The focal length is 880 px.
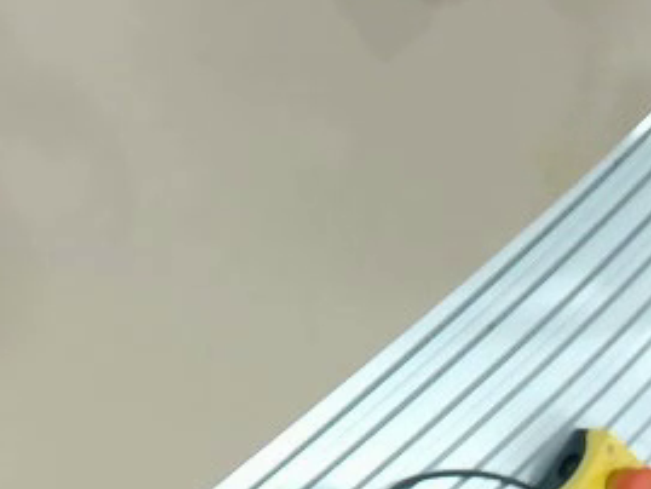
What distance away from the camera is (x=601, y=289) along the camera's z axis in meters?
0.790

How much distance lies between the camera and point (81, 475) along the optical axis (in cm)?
55.4

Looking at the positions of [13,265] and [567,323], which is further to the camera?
[567,323]

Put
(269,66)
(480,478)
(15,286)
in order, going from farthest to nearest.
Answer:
(480,478), (269,66), (15,286)

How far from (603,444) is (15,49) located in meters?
0.574

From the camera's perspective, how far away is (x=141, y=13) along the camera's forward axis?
22.54 inches

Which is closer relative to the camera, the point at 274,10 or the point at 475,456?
the point at 274,10

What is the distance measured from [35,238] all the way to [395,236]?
0.243 meters

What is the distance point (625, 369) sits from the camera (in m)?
0.794

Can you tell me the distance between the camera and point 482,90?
62.2 cm

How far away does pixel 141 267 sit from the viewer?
567 millimetres

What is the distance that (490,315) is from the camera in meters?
0.764

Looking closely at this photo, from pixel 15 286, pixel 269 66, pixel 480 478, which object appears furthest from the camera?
pixel 480 478

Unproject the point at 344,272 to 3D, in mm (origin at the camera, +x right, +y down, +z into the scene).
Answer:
(13, 19, 596)

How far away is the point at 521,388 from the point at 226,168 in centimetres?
35.5

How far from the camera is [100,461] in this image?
1.827 feet

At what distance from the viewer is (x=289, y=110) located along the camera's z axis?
0.592m

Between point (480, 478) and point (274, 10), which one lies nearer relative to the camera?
point (274, 10)

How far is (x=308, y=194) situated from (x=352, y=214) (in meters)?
0.033

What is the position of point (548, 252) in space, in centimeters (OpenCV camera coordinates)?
(20.2, 0.6, 77.8)

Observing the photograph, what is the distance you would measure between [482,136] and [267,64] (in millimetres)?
161

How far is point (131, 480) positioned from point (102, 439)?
0.034 meters

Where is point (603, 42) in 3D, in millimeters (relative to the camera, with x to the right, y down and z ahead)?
(217, -155, 646)
